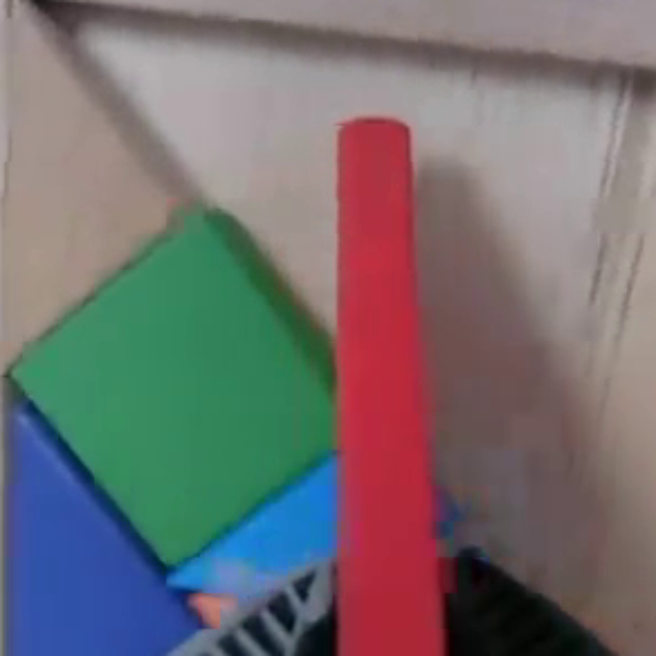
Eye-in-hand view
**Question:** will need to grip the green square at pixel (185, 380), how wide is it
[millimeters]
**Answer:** 38

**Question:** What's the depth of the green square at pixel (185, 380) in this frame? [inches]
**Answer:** 5

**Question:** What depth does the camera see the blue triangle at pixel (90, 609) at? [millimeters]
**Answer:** 151

